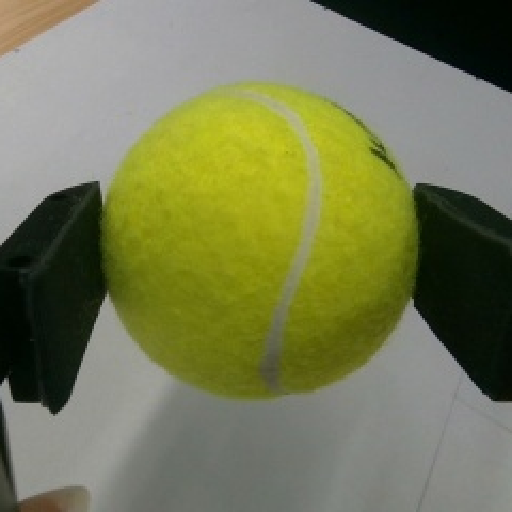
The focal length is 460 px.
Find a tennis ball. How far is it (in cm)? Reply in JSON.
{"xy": [261, 235], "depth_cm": 6.6}
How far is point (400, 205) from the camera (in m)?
0.076
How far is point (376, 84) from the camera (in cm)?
31.5
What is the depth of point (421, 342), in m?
0.206
